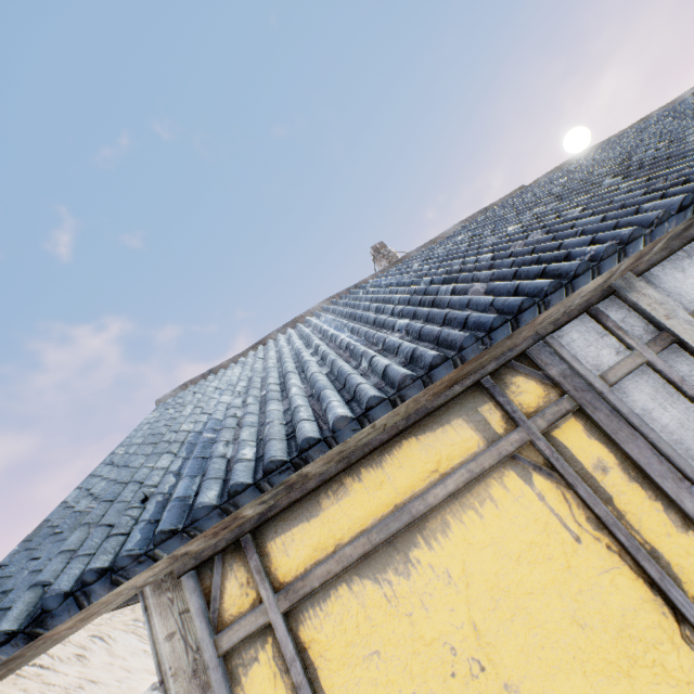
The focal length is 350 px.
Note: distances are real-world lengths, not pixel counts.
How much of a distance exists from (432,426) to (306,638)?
4.38 feet

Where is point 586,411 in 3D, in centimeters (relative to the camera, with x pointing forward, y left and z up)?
(209, -144, -39)

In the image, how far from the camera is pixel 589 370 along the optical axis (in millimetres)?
2191

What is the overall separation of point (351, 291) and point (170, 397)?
3.51 m

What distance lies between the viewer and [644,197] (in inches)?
88.7

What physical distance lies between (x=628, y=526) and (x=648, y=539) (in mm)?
99

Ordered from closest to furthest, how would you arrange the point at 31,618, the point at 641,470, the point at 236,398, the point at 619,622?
1. the point at 31,618
2. the point at 619,622
3. the point at 641,470
4. the point at 236,398

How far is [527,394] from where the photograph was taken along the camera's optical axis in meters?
2.22

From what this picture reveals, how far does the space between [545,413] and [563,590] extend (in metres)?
0.91

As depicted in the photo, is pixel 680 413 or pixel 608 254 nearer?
pixel 608 254

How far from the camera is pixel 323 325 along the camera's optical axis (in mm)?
4301

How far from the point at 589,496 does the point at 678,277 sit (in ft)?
5.61

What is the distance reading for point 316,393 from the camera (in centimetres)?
223

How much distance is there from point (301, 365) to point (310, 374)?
1.87ft

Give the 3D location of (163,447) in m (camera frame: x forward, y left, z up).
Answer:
(3.03, 1.60, -0.87)

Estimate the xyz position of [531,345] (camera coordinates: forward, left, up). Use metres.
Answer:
(2.31, -1.23, 0.01)

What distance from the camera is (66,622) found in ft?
5.31

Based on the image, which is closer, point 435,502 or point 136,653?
point 435,502

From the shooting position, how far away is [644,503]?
1.88 metres

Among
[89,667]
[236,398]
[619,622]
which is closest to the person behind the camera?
[619,622]

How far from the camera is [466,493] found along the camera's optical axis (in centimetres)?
202

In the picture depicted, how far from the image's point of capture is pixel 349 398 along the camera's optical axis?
6.35ft
